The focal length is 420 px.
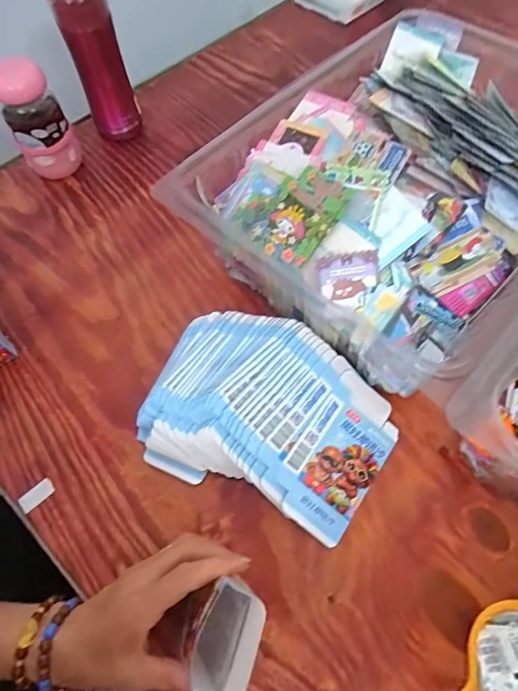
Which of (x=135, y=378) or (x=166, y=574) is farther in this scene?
(x=135, y=378)

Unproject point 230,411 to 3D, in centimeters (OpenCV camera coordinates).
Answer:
(-2.6, 6.2, 38.7)

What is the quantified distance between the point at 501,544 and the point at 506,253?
27.3 centimetres

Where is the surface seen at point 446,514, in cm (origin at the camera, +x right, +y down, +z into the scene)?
(17.4, 15.7, 38.0)

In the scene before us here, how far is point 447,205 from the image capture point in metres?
0.397

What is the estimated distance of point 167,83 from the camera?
68.9cm

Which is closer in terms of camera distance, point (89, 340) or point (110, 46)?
point (89, 340)

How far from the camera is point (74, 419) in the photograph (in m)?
0.439

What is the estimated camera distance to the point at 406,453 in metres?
0.409

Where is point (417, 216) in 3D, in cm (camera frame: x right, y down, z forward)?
(15.1, -12.2, 39.7)

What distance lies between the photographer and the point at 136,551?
1.231 ft

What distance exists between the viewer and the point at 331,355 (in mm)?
421

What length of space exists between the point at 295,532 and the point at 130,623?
0.158m

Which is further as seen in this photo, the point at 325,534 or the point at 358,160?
the point at 358,160

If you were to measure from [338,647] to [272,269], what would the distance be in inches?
12.83

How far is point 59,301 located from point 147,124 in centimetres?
31.8

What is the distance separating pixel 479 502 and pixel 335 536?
0.461 ft

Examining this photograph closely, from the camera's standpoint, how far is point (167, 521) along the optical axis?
38.5 cm

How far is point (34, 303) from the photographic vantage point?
0.515 m

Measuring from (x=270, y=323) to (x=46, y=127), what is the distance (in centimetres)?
39.5

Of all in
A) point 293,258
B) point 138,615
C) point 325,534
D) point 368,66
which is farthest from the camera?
point 368,66

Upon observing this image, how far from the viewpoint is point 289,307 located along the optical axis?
0.453 m

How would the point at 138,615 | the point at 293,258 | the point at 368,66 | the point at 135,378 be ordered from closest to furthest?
the point at 138,615 < the point at 293,258 < the point at 135,378 < the point at 368,66
